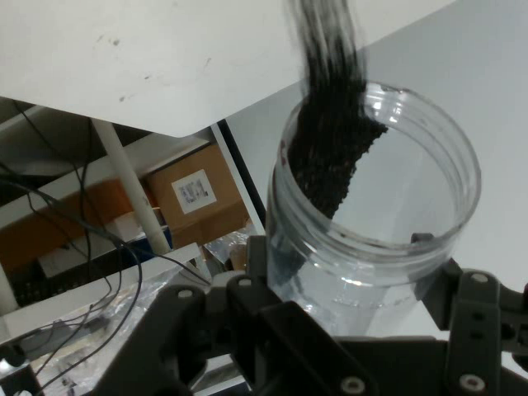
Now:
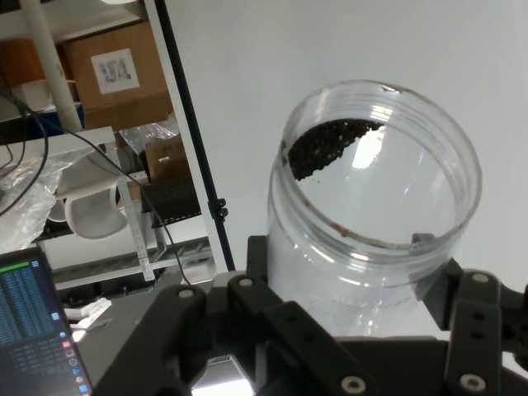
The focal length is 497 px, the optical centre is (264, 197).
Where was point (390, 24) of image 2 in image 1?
[443, 97]
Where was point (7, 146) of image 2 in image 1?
[106, 278]
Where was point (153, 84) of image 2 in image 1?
[229, 196]
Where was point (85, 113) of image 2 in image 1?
[172, 234]
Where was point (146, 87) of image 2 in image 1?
[222, 199]
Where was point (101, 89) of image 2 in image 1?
[184, 210]
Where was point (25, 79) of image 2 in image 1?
[117, 214]
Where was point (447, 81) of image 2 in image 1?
[517, 138]
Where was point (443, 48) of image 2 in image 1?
[503, 108]
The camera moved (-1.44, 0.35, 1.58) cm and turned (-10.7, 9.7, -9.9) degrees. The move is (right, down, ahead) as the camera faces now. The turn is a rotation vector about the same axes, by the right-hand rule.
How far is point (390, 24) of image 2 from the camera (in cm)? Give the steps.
Match in image 1: (443, 97)
Lens distortion: small
With the camera's turn undone = (443, 97) rotated by (10.7, -9.7, 9.9) degrees = (381, 29)
Parallax in x = 381 - 390 = -9 px, too small to triangulate
Depth by eye ≈ 101.0 cm
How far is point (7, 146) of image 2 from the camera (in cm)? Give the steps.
Match in image 1: (106, 278)
Lens distortion: small
With the camera's turn undone = (106, 278) rotated by (10.7, -9.7, 9.9) degrees = (5, 149)
Parallax in y = 149 - 146 = 3 px, too small to triangulate
Depth by eye ≈ 80.0 cm
